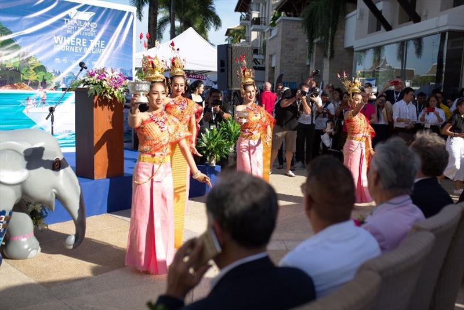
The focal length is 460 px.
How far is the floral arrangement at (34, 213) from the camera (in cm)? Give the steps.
Opposite edges: (27, 201), (40, 229)
Real size ~ 29.5 cm
Size in pixels = sqrt((40 - 27)**2 + (229 - 201)**2) = 31 px
Depth = focal length * real size / size in pixels = 460 * 29.5 / 31 = 437.7 cm
